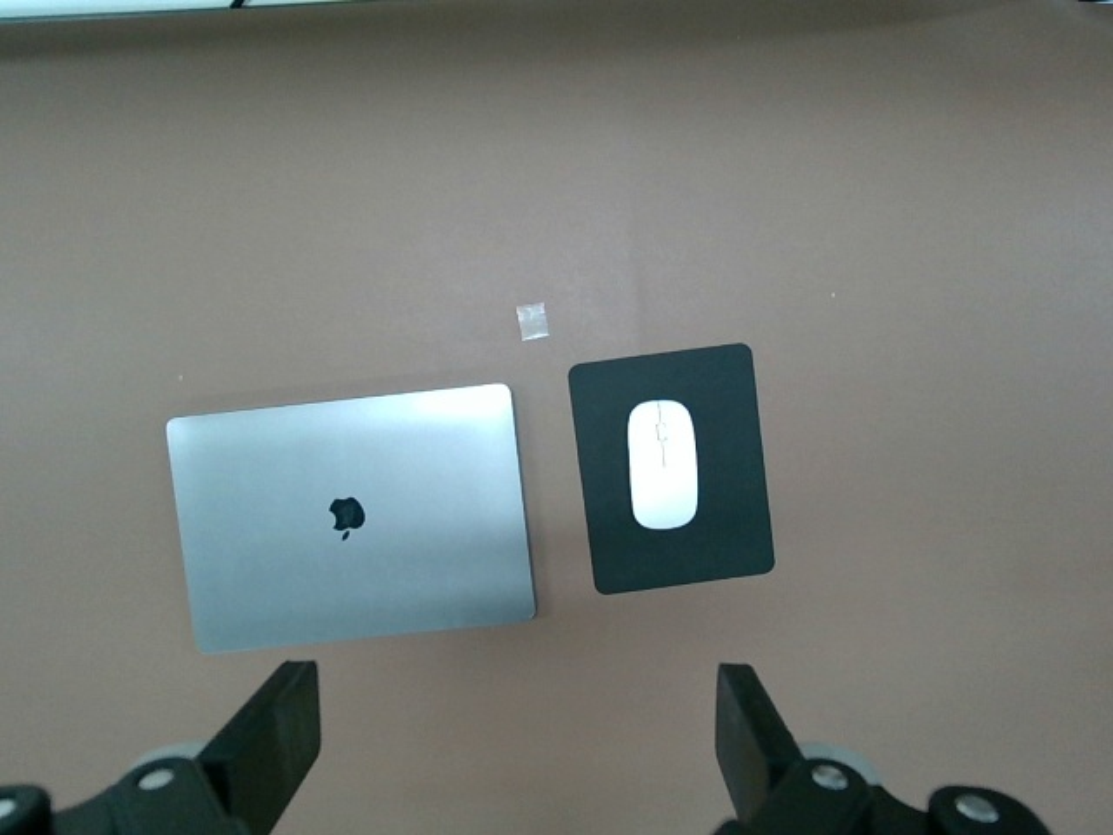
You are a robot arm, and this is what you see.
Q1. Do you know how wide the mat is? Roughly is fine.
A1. Something like 163 mm.

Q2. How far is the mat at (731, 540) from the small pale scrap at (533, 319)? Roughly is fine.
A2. Just about 265 mm.

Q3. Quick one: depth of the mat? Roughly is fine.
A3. I'd say 604 mm.

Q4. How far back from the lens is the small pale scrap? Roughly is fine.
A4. The small pale scrap sits about 593 mm away.

